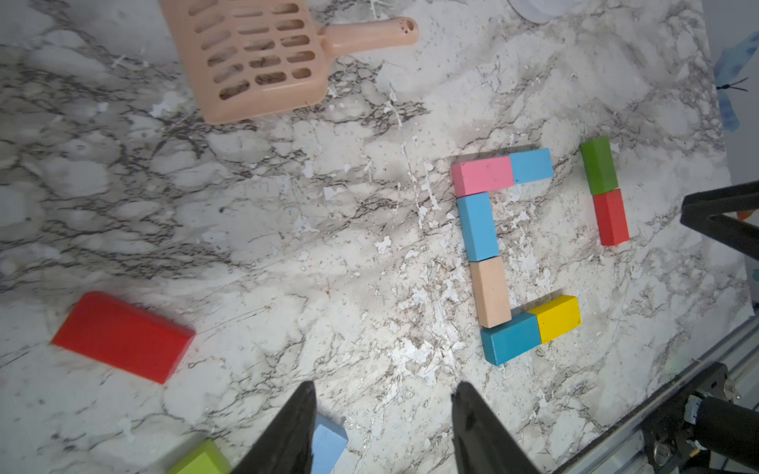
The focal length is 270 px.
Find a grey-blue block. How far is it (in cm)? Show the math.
Pixel: (475, 213)
Endpoints: (472, 195), (484, 259)
Size in the image = √((484 - 472)² + (259 - 195)²) = 65 px
True size ≈ 5.8 cm
Depth = focal length · true size / size in the image = 270 · 5.8 / 65 = 24.1 cm
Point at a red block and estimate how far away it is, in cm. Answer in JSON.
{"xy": [109, 331], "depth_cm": 15.7}
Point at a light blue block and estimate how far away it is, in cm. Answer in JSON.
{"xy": [531, 165], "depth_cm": 27.6}
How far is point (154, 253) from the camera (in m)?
0.18
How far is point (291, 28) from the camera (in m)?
0.19
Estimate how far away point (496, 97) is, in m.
0.28
